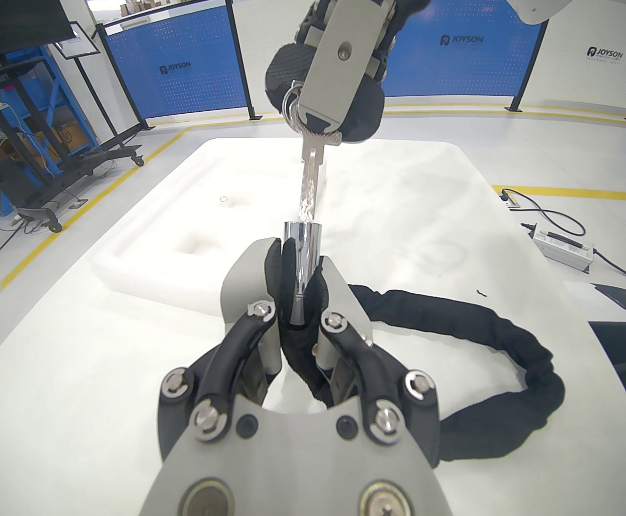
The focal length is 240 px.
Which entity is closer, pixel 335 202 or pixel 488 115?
pixel 335 202

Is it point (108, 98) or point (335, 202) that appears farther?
point (108, 98)

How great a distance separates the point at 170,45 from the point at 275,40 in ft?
3.702

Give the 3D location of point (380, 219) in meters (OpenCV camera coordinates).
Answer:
(0.117, -0.062, 0.336)

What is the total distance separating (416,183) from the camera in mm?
400

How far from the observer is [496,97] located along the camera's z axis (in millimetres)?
2283

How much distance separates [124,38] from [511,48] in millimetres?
3943

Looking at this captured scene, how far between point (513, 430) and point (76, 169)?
9.139 feet

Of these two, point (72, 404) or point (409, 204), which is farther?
point (409, 204)

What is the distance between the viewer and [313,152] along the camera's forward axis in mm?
109

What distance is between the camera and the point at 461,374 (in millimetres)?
183

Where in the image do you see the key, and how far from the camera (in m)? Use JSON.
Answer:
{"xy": [311, 186], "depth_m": 0.114}

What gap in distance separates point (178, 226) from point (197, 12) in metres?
3.095

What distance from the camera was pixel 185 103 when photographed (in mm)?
2770

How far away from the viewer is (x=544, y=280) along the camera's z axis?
24.2cm

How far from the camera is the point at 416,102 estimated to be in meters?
2.452

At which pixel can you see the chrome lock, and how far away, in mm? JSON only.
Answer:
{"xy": [303, 259], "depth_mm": 110}

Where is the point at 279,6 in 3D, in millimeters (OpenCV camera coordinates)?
(-190, -2393, 2018)

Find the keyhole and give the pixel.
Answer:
(303, 223)

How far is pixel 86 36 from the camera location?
1.865 metres
